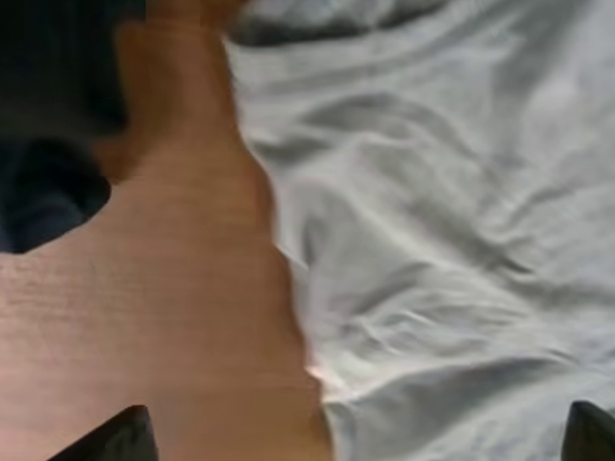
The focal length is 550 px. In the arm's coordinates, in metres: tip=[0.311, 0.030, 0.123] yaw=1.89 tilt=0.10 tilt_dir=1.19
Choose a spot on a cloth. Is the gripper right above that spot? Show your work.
Cloth: at (571, 119)
Where the gripper would land: (338, 152)
Gap right in the image ≈ 0.092 m
Gap up in the image ≈ 0.012 m
Image right, in the arm's axes = (cos(yaw), sin(yaw)) = (cos(1.89), sin(1.89)) = (-0.314, 0.949)
Image up, in the arm's axes = (-sin(yaw), cos(yaw)) = (-0.949, -0.314)
Move = gap right · image right + gap up · image up = 0.092 · (-0.314, 0.949) + 0.012 · (-0.949, -0.314) = (-0.040, 0.084) m
Goal = tip + move = (0.311, 0.030) + (-0.040, 0.084) = (0.271, 0.114) m
Distance to move = √((-0.040)² + 0.084²) = 0.093 m
Lined up (within 0.02 m)? 0.093 ≥ 0.02, so no
